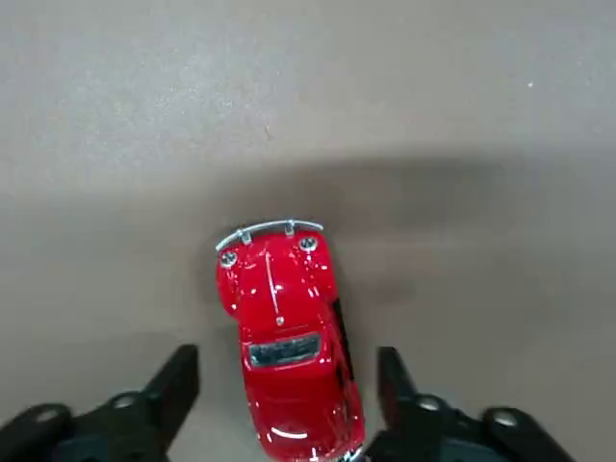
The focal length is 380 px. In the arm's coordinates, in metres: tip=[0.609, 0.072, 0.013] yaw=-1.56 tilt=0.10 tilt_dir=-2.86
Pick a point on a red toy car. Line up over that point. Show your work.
Red toy car: pixel (289, 356)
Where the gripper would land: (289, 357)
Offset right in the picture: about 0.000 m
Offset up in the picture: about 0.014 m
Picture right, in the arm's axes = (cos(yaw), sin(yaw)) = (cos(-1.56), sin(-1.56)) = (0.011, -1.000)
Picture up, in the arm's axes = (-sin(yaw), cos(yaw)) = (1.000, 0.011)
Move = offset right * picture right + offset up * picture up = 0.000 * (0.011, -1.000) + 0.014 * (1.000, 0.011) = (0.014, 0.000) m
Target = tip + move = (0.609, 0.072) + (0.014, 0.000) = (0.623, 0.072) m
Length of the move = sqrt(0.014^2 + 0.000^2) = 0.014 m
Already lined up (within 0.02 m)? 0.014 < 0.02, so yes
